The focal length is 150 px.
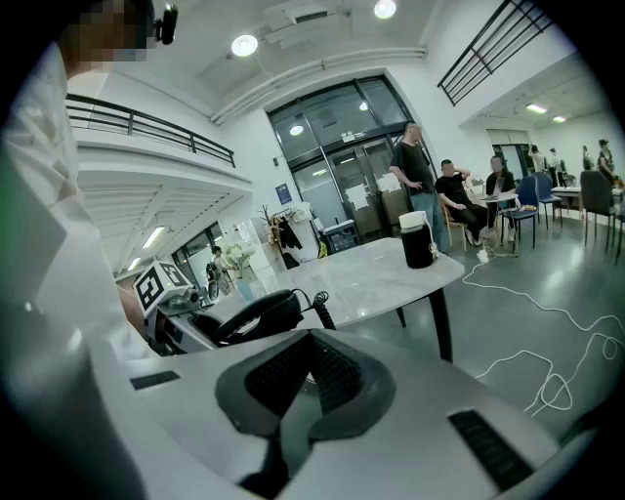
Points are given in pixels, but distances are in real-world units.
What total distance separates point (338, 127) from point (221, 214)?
3.542 metres

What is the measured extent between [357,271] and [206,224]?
425.2 cm

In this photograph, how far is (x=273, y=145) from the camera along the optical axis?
288.6 centimetres

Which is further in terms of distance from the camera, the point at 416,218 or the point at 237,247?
the point at 237,247

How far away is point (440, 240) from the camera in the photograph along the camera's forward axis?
5.051ft

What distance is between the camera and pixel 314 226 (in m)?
3.186

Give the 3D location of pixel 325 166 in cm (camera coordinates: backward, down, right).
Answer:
(-308.8, -195.8, 28.3)

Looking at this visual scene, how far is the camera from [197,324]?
0.194 metres

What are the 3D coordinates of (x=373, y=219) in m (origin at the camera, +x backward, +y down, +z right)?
(-3.147, -0.742, 1.357)

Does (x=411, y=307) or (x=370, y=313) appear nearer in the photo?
(x=370, y=313)

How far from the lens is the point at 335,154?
9.750 feet

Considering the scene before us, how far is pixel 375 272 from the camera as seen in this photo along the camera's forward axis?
458mm

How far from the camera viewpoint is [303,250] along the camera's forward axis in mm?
3262

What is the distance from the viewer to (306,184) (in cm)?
323.0

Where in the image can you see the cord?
(315, 299)

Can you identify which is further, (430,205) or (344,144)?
(344,144)

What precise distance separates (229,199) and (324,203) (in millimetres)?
2235

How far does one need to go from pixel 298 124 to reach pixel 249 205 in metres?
2.294
